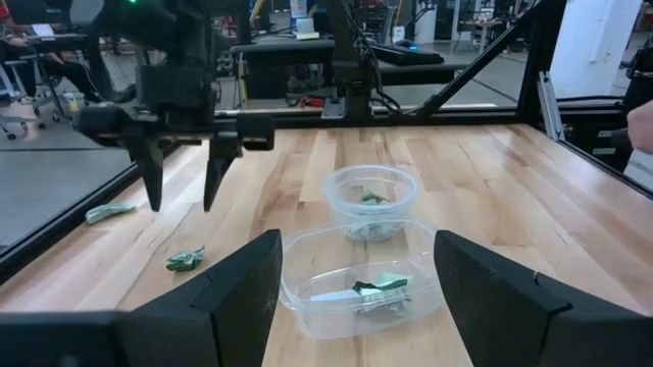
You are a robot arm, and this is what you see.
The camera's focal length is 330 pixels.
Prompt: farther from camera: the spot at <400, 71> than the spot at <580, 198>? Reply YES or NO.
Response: YES

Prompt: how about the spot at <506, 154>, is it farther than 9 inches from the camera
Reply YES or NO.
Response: YES

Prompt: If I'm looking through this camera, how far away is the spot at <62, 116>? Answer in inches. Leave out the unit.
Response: 125.4

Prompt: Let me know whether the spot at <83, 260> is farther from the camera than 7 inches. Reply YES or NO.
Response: YES

